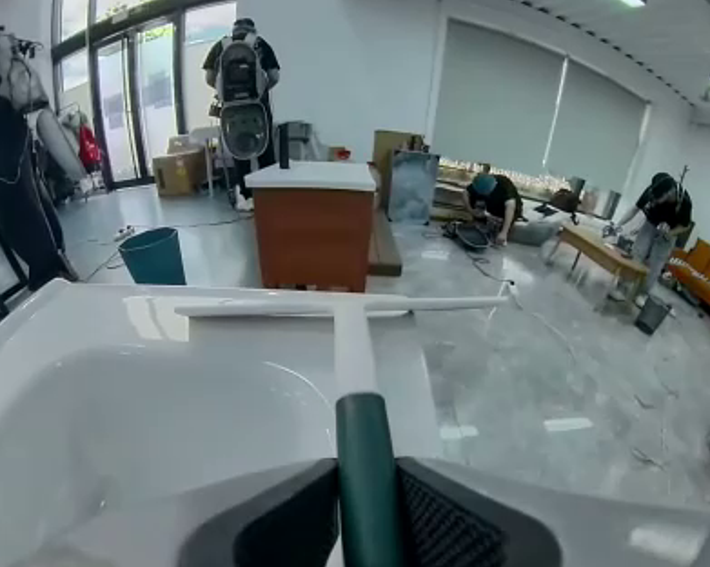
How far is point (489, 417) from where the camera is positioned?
963 millimetres

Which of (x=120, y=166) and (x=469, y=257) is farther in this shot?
(x=120, y=166)

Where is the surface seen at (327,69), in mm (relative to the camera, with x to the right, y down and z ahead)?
(-304, -2408, 2721)

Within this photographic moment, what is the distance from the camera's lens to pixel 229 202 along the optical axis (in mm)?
2569

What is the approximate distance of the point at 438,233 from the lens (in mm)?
2850

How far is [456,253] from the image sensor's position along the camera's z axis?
241.2 cm

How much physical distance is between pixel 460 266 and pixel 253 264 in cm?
159.1

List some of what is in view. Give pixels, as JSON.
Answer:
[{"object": "sink", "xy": [6, 449]}, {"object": "dark green handle", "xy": [367, 558]}, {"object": "blade", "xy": [340, 308]}]

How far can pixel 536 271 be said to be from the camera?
225.5 centimetres

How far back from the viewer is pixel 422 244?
2.517 meters

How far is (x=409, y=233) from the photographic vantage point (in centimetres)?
275.7

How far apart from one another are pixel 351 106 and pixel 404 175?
41.37 inches

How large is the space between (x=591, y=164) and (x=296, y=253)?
15.082 ft

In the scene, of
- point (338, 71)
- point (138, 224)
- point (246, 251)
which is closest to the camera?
point (246, 251)

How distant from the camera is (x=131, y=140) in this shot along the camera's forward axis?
3274 millimetres

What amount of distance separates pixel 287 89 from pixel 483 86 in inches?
89.66

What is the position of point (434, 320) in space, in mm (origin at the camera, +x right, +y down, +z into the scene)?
(454, 207, 1503)
